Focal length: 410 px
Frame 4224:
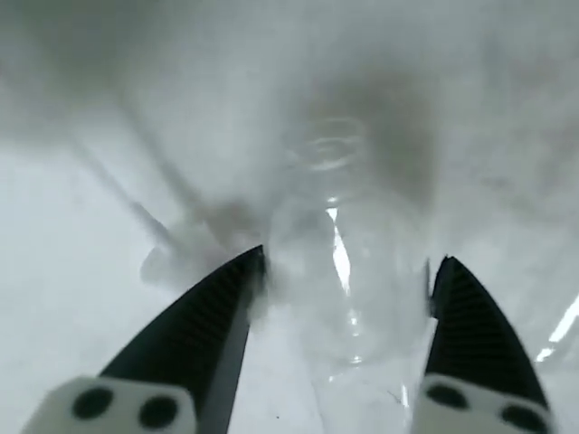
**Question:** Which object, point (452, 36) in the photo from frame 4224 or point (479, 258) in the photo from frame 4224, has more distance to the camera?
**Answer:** point (479, 258) in the photo from frame 4224

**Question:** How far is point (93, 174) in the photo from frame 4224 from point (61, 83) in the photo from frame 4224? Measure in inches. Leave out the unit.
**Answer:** 1.1

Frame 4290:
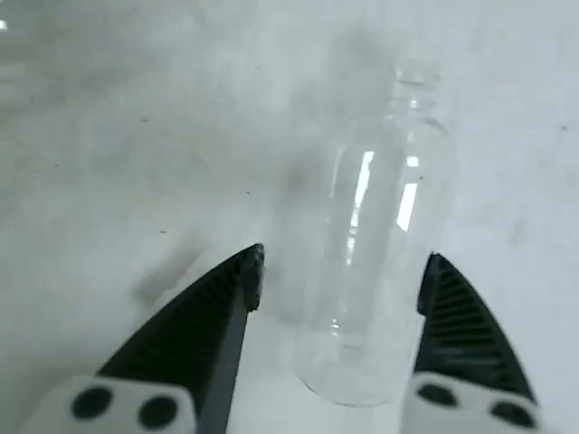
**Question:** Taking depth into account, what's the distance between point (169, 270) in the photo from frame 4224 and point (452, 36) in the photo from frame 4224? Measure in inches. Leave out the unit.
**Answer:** 4.6

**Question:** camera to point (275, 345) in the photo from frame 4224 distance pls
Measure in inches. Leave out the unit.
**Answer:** 6.7

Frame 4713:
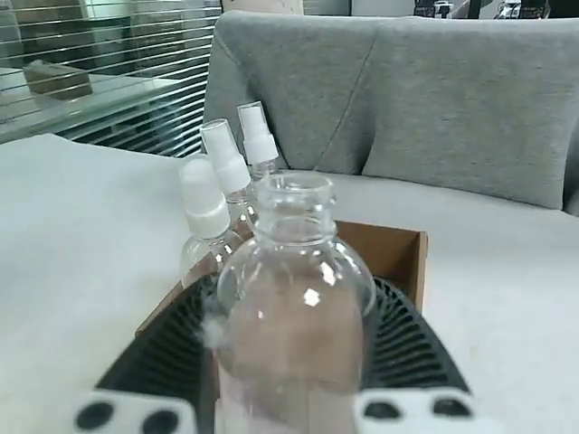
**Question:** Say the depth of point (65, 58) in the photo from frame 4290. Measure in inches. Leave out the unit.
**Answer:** 6.0

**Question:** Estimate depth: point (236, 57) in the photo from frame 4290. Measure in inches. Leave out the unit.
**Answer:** 6.0

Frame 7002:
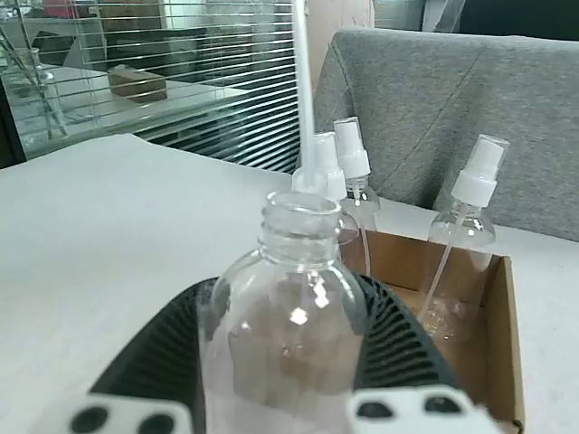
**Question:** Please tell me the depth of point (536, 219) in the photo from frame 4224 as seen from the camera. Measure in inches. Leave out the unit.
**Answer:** 5.7

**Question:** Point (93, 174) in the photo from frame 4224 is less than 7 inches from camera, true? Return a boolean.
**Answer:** True

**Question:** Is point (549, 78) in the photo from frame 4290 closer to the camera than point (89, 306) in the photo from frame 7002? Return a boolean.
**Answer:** True

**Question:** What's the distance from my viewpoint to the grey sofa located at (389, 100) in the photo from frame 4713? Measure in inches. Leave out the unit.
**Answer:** 18.2

